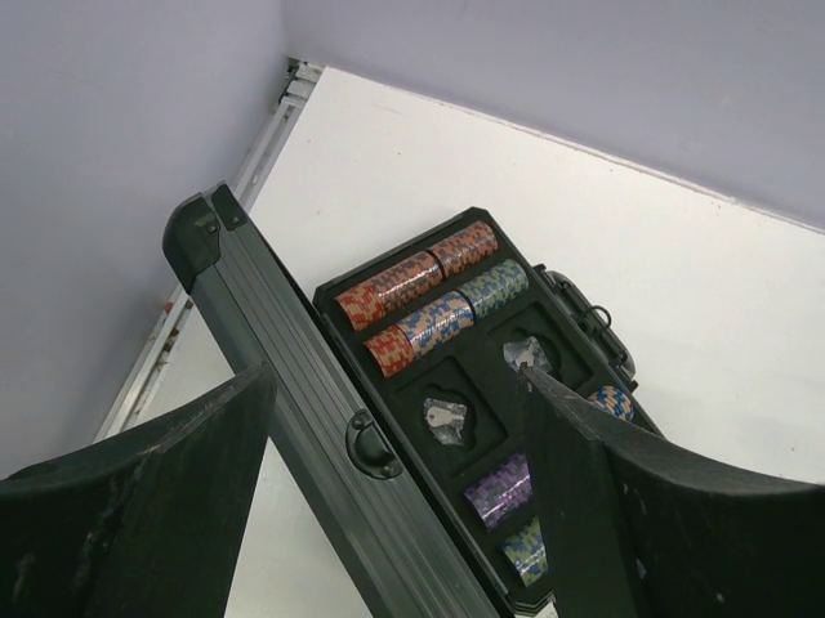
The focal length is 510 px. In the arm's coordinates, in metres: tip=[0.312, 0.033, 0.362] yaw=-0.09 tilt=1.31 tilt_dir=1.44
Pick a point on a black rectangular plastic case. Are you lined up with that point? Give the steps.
Black rectangular plastic case: pixel (377, 479)
Where the gripper would land if lowered vertically: (371, 435)
Gap right in the picture ≈ 0.004 m
Gap up in the picture ≈ -0.018 m
Picture right, in the arm's axes = (cos(yaw), sin(yaw)) = (cos(-0.09), sin(-0.09)) = (0.996, -0.090)
Picture up, in the arm's axes = (-sin(yaw), cos(yaw)) = (0.090, 0.996)
Move = gap right × picture right + gap up × picture up = 0.004 × (0.996, -0.090) + (-0.018) × (0.090, 0.996) = (0.002, -0.018) m
New position = tip + move = (0.312, 0.033) + (0.002, -0.018) = (0.314, 0.015) m
Length of the move = √(0.002² + (-0.018)²) = 0.018 m
Lined up (within 0.02 m)? 0.018 < 0.02, so yes
